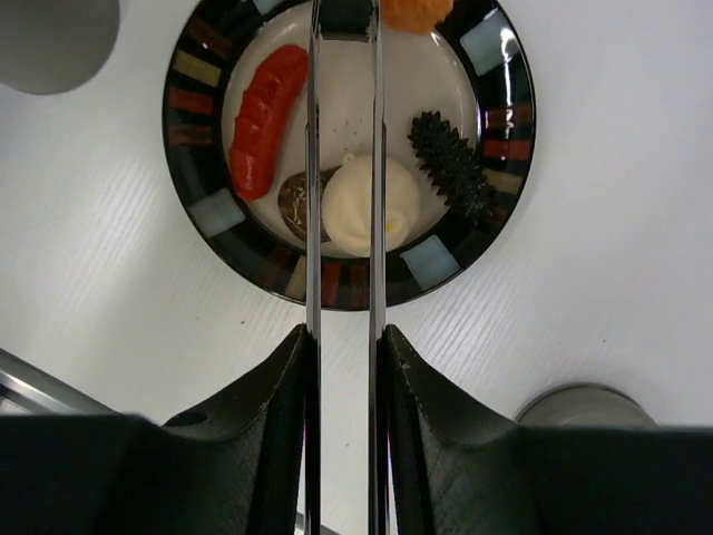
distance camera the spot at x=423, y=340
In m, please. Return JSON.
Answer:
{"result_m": 0.301}
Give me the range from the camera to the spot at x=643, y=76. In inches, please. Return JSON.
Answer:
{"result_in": 10.9}
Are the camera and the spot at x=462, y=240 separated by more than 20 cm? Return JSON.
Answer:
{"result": true}
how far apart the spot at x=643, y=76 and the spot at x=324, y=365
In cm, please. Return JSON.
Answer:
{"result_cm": 28.2}
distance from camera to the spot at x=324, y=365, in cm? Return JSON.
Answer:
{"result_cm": 30.5}
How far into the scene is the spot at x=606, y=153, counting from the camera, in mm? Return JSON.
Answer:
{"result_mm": 284}
